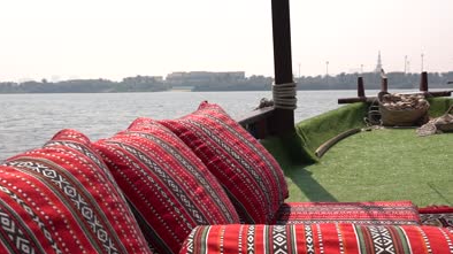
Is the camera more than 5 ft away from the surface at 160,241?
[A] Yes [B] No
[A] Yes
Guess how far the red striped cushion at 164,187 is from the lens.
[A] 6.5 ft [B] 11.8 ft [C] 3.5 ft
[B] 11.8 ft
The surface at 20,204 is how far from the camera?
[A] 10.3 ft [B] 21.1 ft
[A] 10.3 ft
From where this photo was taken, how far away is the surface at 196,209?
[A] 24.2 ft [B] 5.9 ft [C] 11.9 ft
[C] 11.9 ft
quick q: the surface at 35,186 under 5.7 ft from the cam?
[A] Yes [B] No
[B] No
